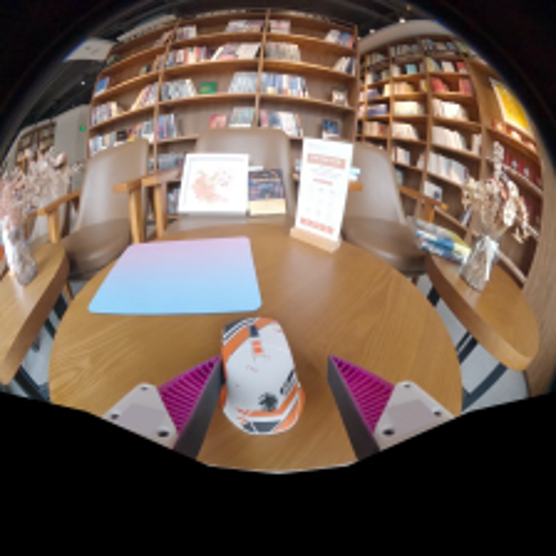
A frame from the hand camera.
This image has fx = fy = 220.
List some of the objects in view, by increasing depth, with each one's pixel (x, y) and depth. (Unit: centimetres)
white orange computer mouse: [261, 393], 12.9 cm
pink blue mouse pad: [219, 274], 32.1 cm
white sign with wooden base: [323, 165], 35.8 cm
white framed picture: [209, 182], 81.9 cm
dark book: [266, 194], 85.2 cm
brown leather chair: [261, 147], 88.1 cm
brown leather chair: [373, 219], 97.8 cm
dark book: [331, 127], 160.5 cm

